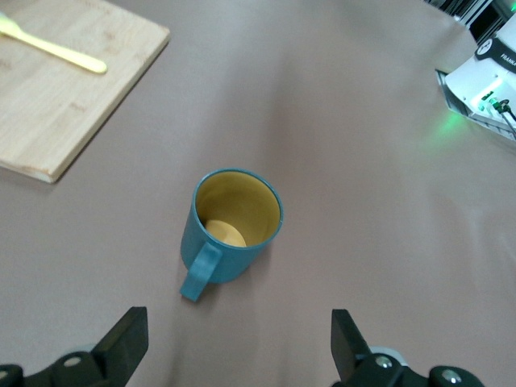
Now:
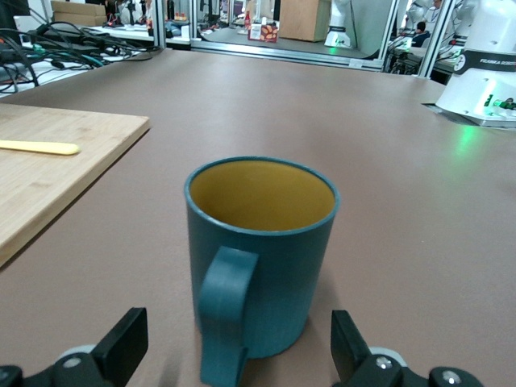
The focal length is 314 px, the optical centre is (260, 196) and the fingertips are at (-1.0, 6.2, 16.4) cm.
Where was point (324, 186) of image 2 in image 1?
[276, 207]
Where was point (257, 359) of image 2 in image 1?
[213, 283]
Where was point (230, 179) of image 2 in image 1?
[224, 179]
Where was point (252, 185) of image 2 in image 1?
[236, 185]
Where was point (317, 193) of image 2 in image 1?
[270, 211]
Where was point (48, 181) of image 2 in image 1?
[84, 104]
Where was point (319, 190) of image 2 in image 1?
[272, 210]
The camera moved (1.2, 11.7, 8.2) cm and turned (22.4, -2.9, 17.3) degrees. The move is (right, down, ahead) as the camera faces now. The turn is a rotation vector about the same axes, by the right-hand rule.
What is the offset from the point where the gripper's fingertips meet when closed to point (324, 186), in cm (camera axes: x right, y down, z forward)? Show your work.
In image 1: (276, 207)
Lens distortion: small
Corrected for the turn = (276, 207) rotated by (-22.4, 2.9, -17.3) degrees = (317, 328)
Shift in y = 328 − 186 = 142 px
Pixels from centre = 328 − 196 = 132 px
Depth = (focal length × move down − pixels from centre × move ahead) ÷ shift = (314 × 11.7 − 132 × 8.2) ÷ 142 = (3673.8 − 1082.4) ÷ 142 = 2591.4 ÷ 142 = 18.2 cm
Right of the camera = (x − centre x) × depth ÷ focal length = (324 − 260) × 18.2 ÷ 314 = 3.7 cm
Down from the camera = (y − centre y) × depth ÷ focal length = (186 − 196) × 18.2 ÷ 314 = -0.6 cm
From the fingertips = (right, down, depth) − fingertips = (3.7, -0.6, 18.2) − (-1.0, 6.2, 16.4) = (4.7, -6.8, 1.8) cm
Would the fingertips close on that exact spot? no
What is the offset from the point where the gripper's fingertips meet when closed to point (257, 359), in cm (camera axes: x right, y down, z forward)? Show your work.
In image 1: (213, 283)
Lens distortion: small
Corrected for the turn = (213, 283) rotated by (-22.4, 2.9, -17.3) degrees = (276, 448)
Shift in y = 448 − 359 = 89 px
Pixels from centre = 448 − 196 = 252 px
Depth = (focal length × move down − pixels from centre × move ahead) ÷ shift = (314 × 11.7 − 252 × 8.2) ÷ 89 = (3673.8 − 2066.4) ÷ 89 = 1607.4 ÷ 89 = 18.1 cm
Right of the camera = (x − centre x) × depth ÷ focal length = (257 − 260) × 18.1 ÷ 314 = -0.2 cm
Down from the camera = (y − centre y) × depth ÷ focal length = (359 − 196) × 18.1 ÷ 314 = 9.4 cm
From the fingertips = (right, down, depth) − fingertips = (-0.2, 9.4, 18.1) − (-1.0, 6.2, 16.4) = (0.8, 3.2, 1.7) cm
Would the fingertips close on that exact spot? no
